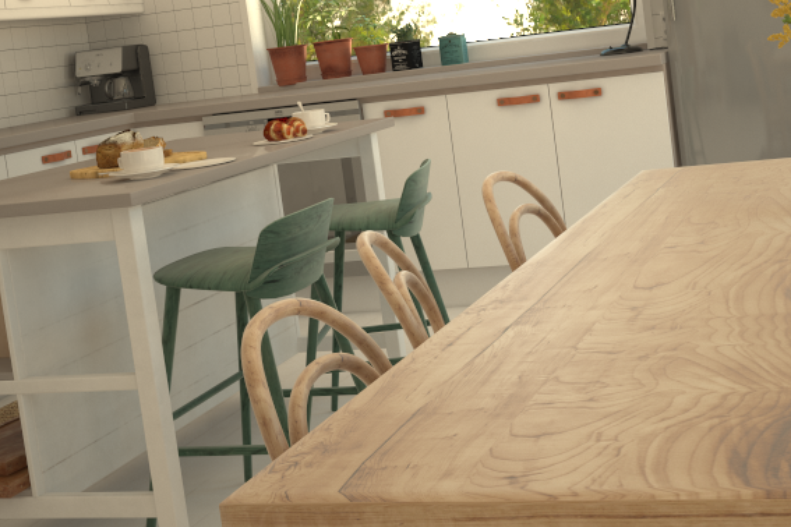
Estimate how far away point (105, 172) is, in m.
3.147
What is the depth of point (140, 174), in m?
2.874
